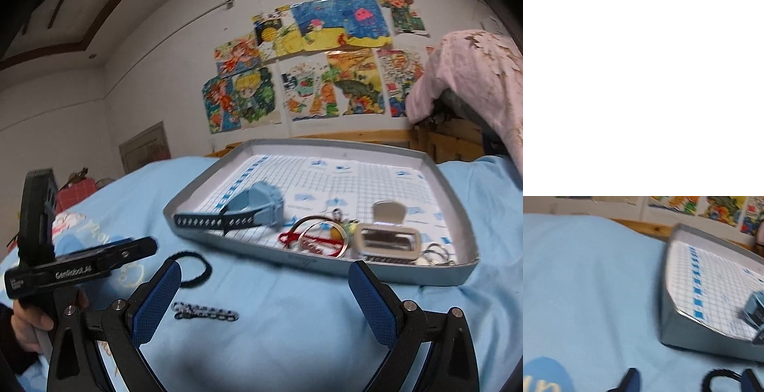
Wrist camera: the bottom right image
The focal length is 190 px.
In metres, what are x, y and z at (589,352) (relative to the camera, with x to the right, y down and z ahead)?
(-0.038, 0.038, 0.124)

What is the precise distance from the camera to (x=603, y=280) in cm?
17.8

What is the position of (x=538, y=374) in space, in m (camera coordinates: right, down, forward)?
(-0.068, 0.044, 0.098)

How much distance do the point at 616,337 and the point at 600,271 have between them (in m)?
0.071

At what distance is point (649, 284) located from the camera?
0.662ft

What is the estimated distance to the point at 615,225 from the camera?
10.57 inches

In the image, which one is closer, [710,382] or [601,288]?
[710,382]

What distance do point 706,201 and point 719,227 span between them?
6.70 inches

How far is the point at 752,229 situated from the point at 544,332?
1159 mm

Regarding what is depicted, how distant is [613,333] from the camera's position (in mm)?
145

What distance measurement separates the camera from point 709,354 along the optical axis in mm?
158

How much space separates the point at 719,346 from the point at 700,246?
24.0cm

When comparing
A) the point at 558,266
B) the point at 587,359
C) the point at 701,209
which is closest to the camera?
the point at 587,359

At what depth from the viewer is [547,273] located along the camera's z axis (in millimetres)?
153

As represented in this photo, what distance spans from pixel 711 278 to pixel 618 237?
5.34 inches

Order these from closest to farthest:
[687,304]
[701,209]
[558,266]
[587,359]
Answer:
[587,359] → [558,266] → [687,304] → [701,209]

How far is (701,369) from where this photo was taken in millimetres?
143

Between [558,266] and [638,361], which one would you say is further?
[558,266]

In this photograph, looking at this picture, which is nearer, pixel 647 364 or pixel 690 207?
pixel 647 364

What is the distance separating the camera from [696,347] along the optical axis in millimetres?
148

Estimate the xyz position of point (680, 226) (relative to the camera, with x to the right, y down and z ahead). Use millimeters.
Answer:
(61, -121, 327)

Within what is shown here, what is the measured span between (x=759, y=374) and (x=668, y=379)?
0.310ft

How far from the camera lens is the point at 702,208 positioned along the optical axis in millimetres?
945
